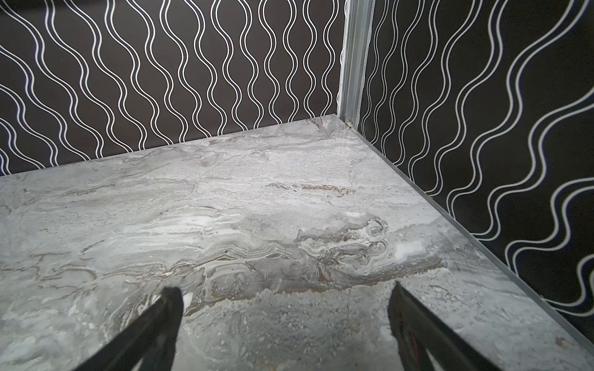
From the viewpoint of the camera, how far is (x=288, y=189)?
0.30m

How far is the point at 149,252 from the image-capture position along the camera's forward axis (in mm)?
236

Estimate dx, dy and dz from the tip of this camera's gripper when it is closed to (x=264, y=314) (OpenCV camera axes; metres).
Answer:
(-0.023, 0.055, 0.084)

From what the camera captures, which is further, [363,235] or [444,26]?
[444,26]

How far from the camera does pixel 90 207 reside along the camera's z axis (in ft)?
0.99

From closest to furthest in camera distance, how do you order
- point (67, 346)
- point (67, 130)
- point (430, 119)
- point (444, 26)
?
point (67, 346)
point (444, 26)
point (430, 119)
point (67, 130)

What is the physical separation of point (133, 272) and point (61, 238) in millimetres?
134

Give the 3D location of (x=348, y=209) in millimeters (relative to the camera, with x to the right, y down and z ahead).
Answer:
(73, 31, 263)

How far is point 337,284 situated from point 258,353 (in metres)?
0.08

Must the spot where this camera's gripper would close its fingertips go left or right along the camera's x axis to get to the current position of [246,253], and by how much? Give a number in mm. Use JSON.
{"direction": "left", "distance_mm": 49}

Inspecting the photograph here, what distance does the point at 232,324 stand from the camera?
6.89 inches

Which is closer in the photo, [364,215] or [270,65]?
[364,215]

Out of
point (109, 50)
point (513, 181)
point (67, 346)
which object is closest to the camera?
point (67, 346)

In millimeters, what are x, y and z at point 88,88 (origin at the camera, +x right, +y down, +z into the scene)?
(-363, -160, 373)

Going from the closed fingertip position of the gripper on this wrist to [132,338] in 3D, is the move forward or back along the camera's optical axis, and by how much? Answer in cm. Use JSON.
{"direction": "back", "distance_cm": 2.9}

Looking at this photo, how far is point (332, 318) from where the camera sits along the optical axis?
17.4 cm

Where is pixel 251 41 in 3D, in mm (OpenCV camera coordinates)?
(-74, -253, 399)

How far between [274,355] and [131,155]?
424mm

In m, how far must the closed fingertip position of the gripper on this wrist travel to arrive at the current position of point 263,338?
0.10

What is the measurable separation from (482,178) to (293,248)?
239 millimetres

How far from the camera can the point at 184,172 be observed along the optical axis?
35.3 cm

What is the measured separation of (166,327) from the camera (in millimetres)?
83

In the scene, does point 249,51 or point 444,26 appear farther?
point 249,51

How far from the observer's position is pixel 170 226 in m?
0.26

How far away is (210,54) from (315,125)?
0.781ft

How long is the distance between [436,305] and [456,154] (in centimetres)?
18.9

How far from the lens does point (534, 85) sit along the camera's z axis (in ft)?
0.62
